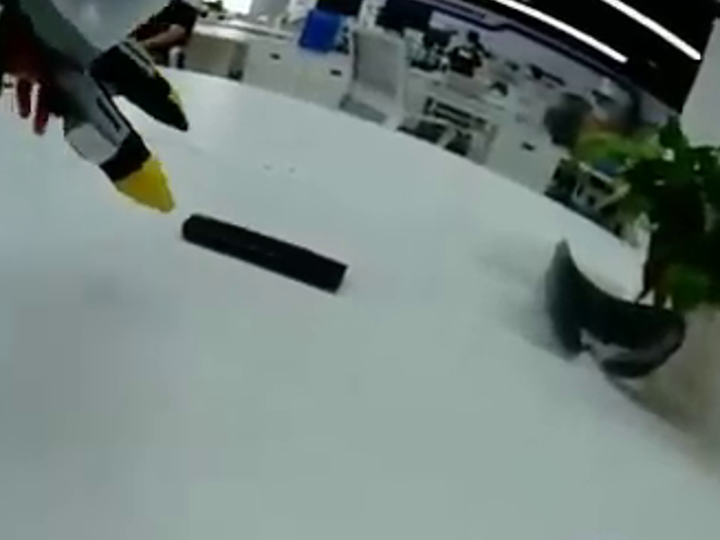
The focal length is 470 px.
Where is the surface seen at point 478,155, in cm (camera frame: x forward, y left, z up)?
(259.4, -69.7, 67.6)

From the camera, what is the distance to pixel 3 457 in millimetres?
165

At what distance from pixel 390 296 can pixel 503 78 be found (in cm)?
451.1

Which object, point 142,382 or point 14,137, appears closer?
point 142,382

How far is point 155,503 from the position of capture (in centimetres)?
18.2

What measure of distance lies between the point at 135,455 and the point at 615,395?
0.424 m

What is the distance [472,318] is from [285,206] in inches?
9.25

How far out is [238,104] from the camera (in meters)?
0.891

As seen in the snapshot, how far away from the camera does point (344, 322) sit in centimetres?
35.4

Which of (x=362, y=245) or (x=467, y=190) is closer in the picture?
(x=362, y=245)

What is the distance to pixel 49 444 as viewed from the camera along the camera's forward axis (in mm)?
184

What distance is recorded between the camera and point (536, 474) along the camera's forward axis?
27.9cm

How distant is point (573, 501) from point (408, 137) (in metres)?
0.916

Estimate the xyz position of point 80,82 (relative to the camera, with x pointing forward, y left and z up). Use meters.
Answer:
(0.221, 0.156, 0.118)

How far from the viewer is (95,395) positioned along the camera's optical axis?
221mm

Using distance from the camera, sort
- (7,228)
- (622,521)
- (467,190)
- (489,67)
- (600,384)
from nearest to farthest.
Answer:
(622,521), (7,228), (600,384), (467,190), (489,67)

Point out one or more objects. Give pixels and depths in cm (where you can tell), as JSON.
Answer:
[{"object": "plant", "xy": [703, 252]}, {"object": "table", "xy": [318, 483], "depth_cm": 22.4}]

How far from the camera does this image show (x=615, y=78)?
4.025m
